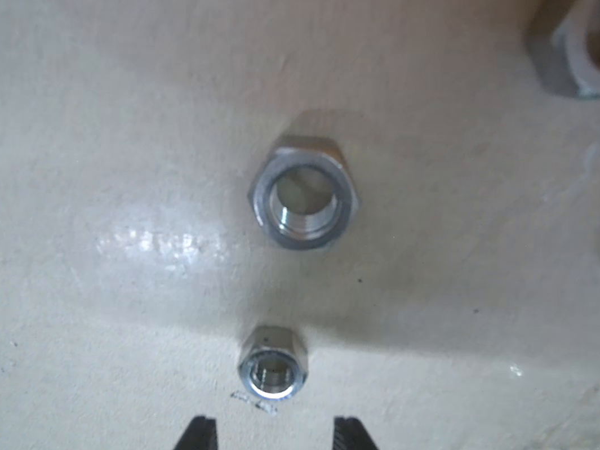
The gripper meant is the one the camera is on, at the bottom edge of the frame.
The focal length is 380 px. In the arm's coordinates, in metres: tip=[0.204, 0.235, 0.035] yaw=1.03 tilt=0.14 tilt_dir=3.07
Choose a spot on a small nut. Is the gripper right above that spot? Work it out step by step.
Small nut: pixel (272, 369)
Spot straight below the gripper: (281, 387)
Error right in the image ≈ -0.003 m
Error up in the image ≈ 0.004 m
Image right, in the arm's axes = (cos(yaw), sin(yaw)) = (cos(1.03), sin(1.03)) = (0.515, 0.857)
Image up, in the arm's axes = (-sin(yaw), cos(yaw)) = (-0.857, 0.515)
Move = error right × image right + error up × image up = -0.003 × (0.515, 0.857) + 0.004 × (-0.857, 0.515) = (-0.005, -0.001) m
Target = tip + move = (0.204, 0.235) + (-0.005, -0.001) = (0.199, 0.234) m
Distance to move = √((-0.005)² + (-0.001)²) = 0.005 m
Lined up (within 0.02 m)? 0.005 < 0.02, so yes
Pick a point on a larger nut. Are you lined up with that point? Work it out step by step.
Larger nut: pixel (303, 198)
Spot straight below the gripper: (281, 387)
Error right in the image ≈ 0.005 m
Error up in the image ≈ 0.052 m
Image right, in the arm's axes = (cos(yaw), sin(yaw)) = (cos(1.03), sin(1.03)) = (0.515, 0.857)
Image up, in the arm's axes = (-sin(yaw), cos(yaw)) = (-0.857, 0.515)
Move = error right × image right + error up × image up = 0.005 × (0.515, 0.857) + 0.052 × (-0.857, 0.515) = (-0.042, 0.031) m
Target = tip + move = (0.204, 0.235) + (-0.042, 0.031) = (0.162, 0.266) m
Distance to move = √((-0.042)² + 0.031²) = 0.052 m
Lined up (within 0.02 m)? 0.052 ≥ 0.02, so no
